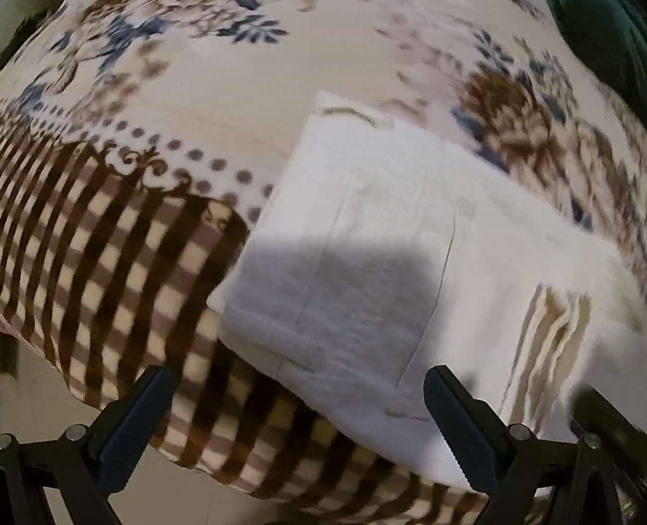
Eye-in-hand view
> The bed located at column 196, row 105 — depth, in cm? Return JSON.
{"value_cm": 19}
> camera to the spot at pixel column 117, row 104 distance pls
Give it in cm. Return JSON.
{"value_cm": 19}
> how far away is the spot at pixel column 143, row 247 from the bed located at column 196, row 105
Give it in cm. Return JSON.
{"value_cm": 12}
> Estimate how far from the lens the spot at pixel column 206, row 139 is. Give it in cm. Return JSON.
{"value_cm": 19}
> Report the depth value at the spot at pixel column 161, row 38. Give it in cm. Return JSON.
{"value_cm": 22}
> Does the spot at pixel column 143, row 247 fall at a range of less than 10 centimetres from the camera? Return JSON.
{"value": false}
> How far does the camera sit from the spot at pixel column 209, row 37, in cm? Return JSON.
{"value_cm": 22}
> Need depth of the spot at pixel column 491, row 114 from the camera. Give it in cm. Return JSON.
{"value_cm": 24}
